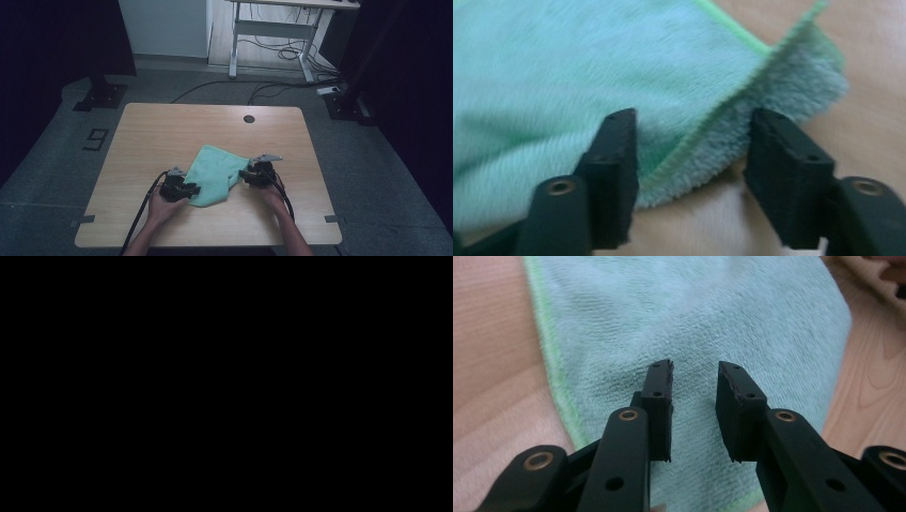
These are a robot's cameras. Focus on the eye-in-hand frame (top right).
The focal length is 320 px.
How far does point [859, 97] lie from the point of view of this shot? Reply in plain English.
Relative to the camera, point [859, 97] sits at a depth of 0.133 m.

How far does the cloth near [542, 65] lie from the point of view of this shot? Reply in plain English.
Relative to the camera, the cloth near [542, 65] sits at a depth of 0.161 m.

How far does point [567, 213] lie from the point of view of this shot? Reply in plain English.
Relative to the camera, point [567, 213] sits at a depth of 0.060 m.

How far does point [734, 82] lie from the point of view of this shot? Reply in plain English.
Relative to the camera, point [734, 82] sits at a depth of 0.126 m.

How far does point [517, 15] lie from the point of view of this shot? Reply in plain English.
Relative to the camera, point [517, 15] sits at a depth of 0.184 m.

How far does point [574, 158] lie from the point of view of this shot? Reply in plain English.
Relative to the camera, point [574, 158] sits at a depth of 0.109 m.

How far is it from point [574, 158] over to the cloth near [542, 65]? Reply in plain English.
A straight line from point [574, 158] to the cloth near [542, 65] would be 0.077 m long.

